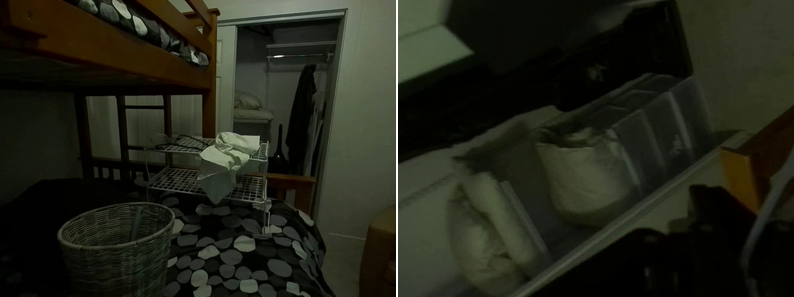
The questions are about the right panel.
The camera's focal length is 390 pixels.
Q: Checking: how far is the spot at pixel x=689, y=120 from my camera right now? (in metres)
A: 2.012 metres
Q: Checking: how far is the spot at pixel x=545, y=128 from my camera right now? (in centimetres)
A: 200.6 centimetres
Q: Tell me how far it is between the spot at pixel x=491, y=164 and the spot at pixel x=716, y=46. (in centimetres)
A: 119.7 centimetres
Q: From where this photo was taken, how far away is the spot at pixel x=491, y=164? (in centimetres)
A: 194.0 centimetres
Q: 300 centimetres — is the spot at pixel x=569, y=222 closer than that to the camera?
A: Yep
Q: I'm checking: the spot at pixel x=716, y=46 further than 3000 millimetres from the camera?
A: Nope
